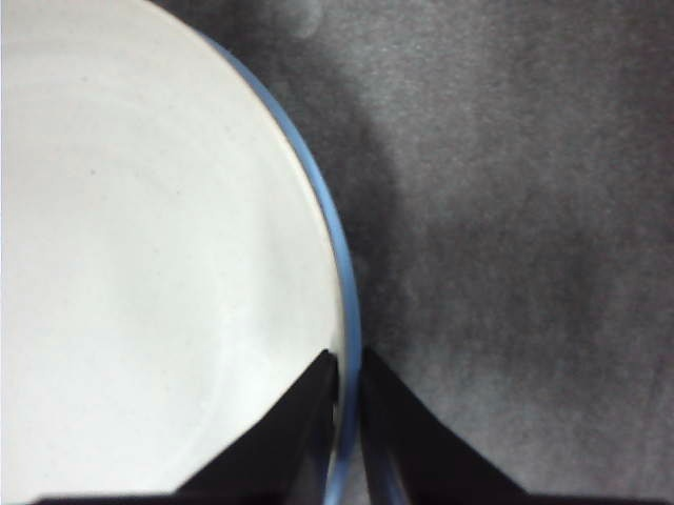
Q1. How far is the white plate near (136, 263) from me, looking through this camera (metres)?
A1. Around 0.161 m

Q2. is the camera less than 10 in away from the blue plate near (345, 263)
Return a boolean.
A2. True

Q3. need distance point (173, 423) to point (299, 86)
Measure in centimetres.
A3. Around 11.6 cm

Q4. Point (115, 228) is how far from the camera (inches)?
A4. Around 6.4 in

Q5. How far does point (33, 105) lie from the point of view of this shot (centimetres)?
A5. Around 16.6 cm

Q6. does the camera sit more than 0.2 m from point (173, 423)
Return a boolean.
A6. False

